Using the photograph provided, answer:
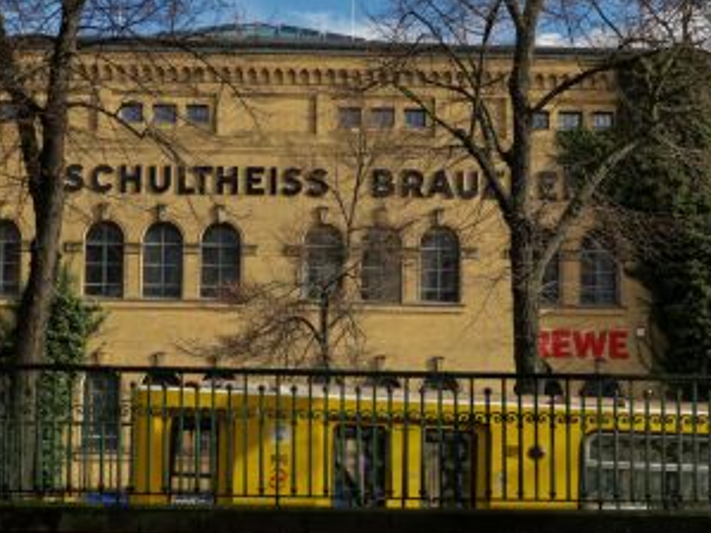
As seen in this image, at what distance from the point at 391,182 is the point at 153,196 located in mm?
6299

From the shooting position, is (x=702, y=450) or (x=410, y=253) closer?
(x=702, y=450)

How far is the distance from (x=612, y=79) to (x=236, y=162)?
10.0 metres

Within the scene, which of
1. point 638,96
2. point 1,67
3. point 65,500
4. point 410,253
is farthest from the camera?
point 410,253

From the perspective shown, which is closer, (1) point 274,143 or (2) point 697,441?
(2) point 697,441

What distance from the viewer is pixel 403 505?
12.1 metres

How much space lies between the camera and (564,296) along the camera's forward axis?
140 feet

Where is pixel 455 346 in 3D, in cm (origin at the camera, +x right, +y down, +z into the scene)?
(261, 207, 4226)

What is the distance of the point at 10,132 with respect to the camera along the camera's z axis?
22.5 metres

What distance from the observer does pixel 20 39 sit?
17.0m

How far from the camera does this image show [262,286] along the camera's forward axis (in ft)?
122

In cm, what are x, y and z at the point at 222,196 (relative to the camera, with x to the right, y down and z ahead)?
(-352, -186, 4281)

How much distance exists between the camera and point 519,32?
21.3 metres

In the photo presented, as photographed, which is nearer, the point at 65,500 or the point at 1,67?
the point at 65,500

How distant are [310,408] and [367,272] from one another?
2761cm

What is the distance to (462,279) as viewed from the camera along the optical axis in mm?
42468

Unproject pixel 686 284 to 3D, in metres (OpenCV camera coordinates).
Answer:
(8.43, 0.45, 41.18)

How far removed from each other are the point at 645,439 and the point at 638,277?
30001 millimetres

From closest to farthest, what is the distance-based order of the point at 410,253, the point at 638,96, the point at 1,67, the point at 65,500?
the point at 65,500 < the point at 1,67 < the point at 638,96 < the point at 410,253

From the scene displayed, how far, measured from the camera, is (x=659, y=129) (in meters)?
23.6

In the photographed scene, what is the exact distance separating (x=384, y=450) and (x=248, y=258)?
3029 cm

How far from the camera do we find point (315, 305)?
36.9m

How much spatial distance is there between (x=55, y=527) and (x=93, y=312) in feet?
100
